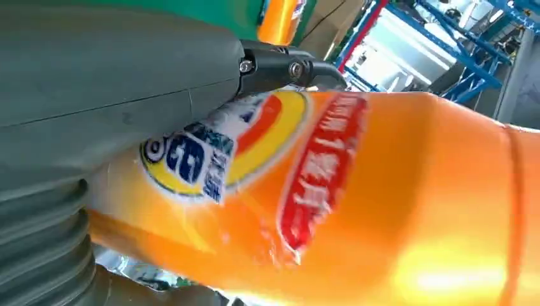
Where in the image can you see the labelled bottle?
(381, 210)

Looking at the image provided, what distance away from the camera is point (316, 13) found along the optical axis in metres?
0.853

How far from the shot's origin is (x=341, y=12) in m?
0.855

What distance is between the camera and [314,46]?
89.6cm
